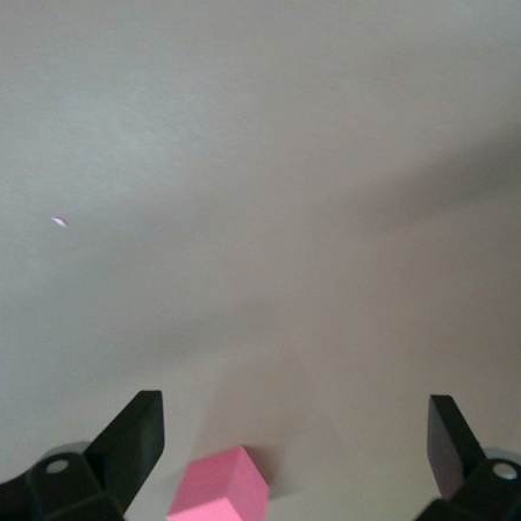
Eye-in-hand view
Q1. Relative to the claw's center line in the wrist camera, how far up or down is the pinkish-red cube in cm?
A1. 15.8 cm down in the tool frame.

Q2. Could you work out how far sideways the hand has to go to line up with the pinkish-red cube in cm?
A2. Estimate: 7.5 cm left.

